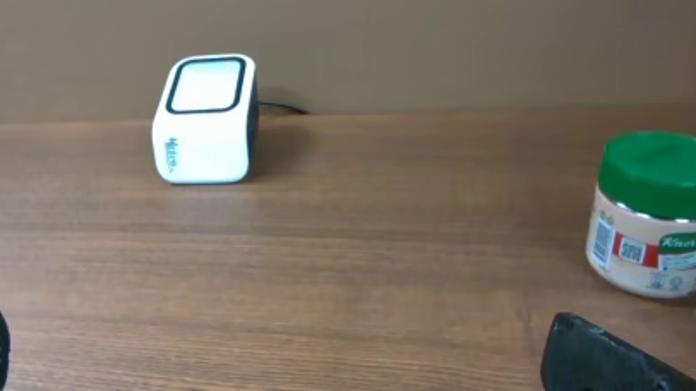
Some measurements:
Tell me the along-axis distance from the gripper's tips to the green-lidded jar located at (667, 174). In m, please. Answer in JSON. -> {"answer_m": 0.200}
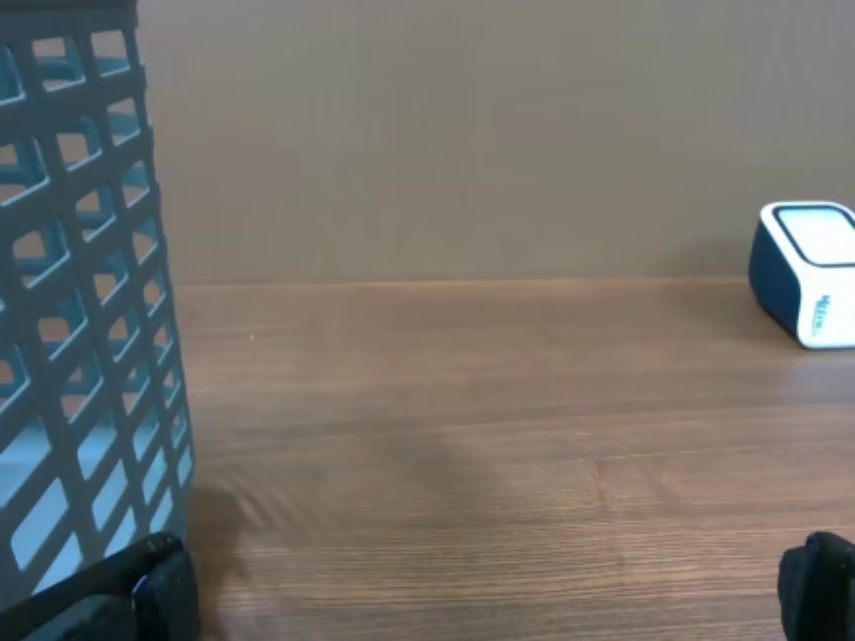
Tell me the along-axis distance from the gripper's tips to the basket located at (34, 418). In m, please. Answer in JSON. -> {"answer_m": 0.078}
